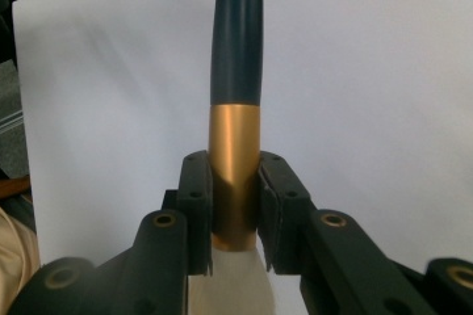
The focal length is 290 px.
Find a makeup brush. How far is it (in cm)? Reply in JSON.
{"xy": [234, 292], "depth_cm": 14.9}
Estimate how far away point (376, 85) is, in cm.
23.6
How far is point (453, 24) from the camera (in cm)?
25.8
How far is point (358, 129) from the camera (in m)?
0.217
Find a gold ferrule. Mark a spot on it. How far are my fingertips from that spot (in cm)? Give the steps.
Where the fingertips would meet: at (228, 173), depth ≈ 11.2 cm
Gold ferrule: at (234, 143), depth ≈ 7.9 cm
Forward = object depth − fingertip depth = 7.9 − 11.2 = -3.3 cm
Right of the fingertips ≈ -0.1 cm
Down from the fingertips ≈ -1.0 cm
Total distance = √(forward² + right² + down²) = √((-3.3)² + (-0.1)² + (-1.0)²) = 3.4 cm
